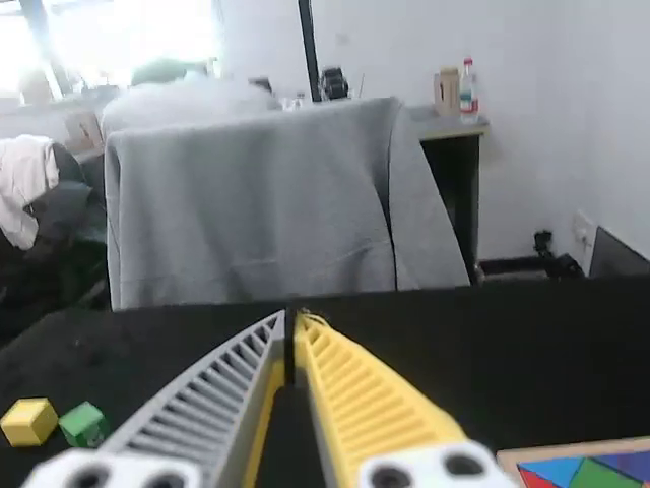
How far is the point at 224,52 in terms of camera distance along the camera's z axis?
1819 mm

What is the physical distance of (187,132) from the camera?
0.657 metres

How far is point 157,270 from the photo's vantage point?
2.355 ft

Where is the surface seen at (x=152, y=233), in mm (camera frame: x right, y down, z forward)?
(-261, -17, 700)

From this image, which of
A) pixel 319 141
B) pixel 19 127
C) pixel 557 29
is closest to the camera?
pixel 319 141

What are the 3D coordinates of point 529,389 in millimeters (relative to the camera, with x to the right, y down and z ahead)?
(189, 134, 425)

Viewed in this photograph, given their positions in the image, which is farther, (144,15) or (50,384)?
(144,15)

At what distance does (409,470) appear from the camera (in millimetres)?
72

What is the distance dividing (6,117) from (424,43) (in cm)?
159.9

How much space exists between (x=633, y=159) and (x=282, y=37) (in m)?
1.247

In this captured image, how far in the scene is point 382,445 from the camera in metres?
0.082

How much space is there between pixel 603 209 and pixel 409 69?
81.0 cm

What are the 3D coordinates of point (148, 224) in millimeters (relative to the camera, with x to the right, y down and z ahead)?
(-265, -31, 696)

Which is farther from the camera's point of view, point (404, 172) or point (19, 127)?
point (19, 127)

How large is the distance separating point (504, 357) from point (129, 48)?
6.525 ft

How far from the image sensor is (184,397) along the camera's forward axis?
0.092m

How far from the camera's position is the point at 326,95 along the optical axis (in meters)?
1.413

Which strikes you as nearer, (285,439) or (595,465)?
(595,465)

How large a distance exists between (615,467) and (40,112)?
6.635ft

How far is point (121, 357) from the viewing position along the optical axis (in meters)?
0.590

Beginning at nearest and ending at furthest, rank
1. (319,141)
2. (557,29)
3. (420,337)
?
(420,337), (319,141), (557,29)

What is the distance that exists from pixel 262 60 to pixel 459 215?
0.960 meters

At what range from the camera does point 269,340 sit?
11.5 cm
